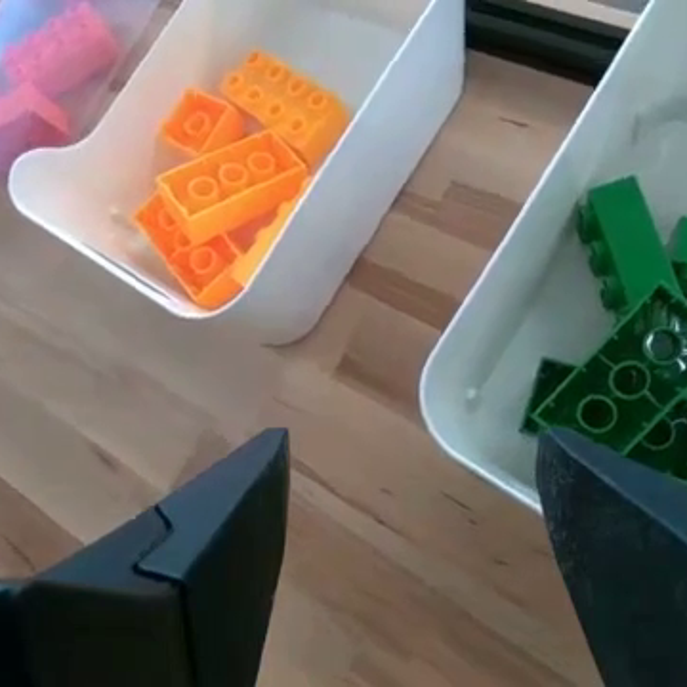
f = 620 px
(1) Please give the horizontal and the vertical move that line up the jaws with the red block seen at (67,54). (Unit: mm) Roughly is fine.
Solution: Go 181 mm to the left and 88 mm up.
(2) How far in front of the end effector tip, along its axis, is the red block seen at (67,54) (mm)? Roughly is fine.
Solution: 294 mm along the approach axis.
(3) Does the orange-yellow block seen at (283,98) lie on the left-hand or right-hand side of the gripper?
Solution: Should be left.
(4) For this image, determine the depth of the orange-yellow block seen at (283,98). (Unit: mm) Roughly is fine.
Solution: 320 mm, roughly.
